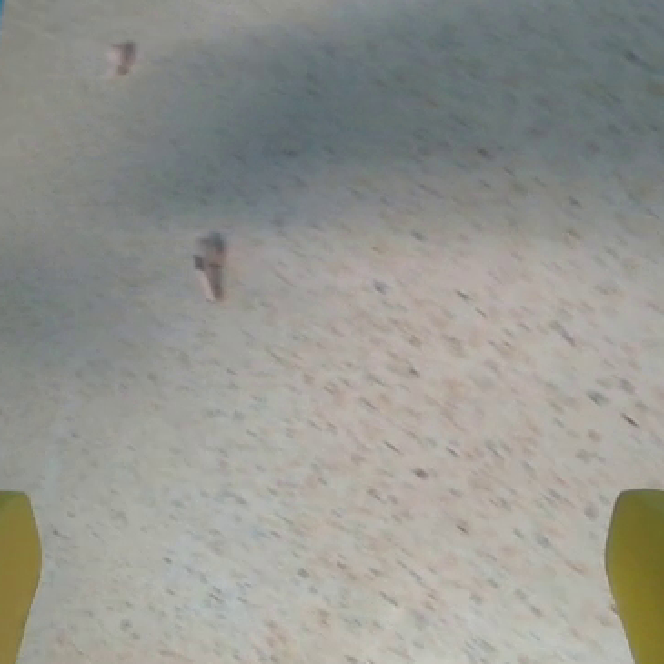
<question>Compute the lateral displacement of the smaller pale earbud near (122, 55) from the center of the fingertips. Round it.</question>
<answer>Left: 5in</answer>
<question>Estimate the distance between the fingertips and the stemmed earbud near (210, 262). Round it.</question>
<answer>11in</answer>
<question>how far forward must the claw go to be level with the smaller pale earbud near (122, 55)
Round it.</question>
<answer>17in</answer>
